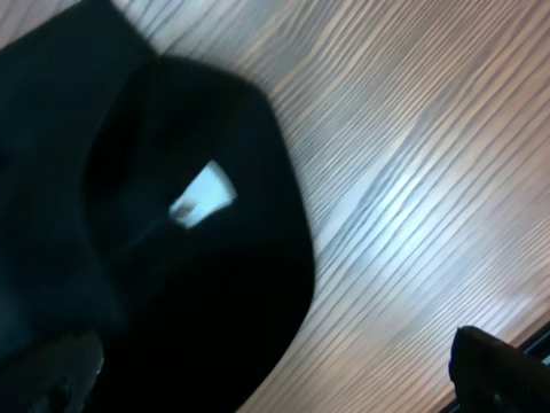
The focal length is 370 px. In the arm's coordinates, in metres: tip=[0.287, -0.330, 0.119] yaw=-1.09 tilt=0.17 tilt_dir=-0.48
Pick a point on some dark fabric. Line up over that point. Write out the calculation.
Dark fabric: at (64, 139)
Where the gripper would land: (245, 189)
Error right in the image ≈ -0.090 m
Error up in the image ≈ 0.030 m
Image right, in the arm's axes = (cos(yaw), sin(yaw)) = (cos(-1.09), sin(-1.09)) = (0.462, -0.887)
Image up, in the arm's axes = (-sin(yaw), cos(yaw)) = (0.887, 0.462)
Move = error right × image right + error up × image up = -0.090 × (0.462, -0.887) + 0.030 × (0.887, 0.462) = (-0.015, 0.094) m
Goal = tip + move = (0.287, -0.330) + (-0.015, 0.094) = (0.272, -0.236) m
Distance to move = √((-0.015)² + 0.094²) = 0.095 m
Lined up before moving (within 0.02 m)? 0.095 ≥ 0.02, so no
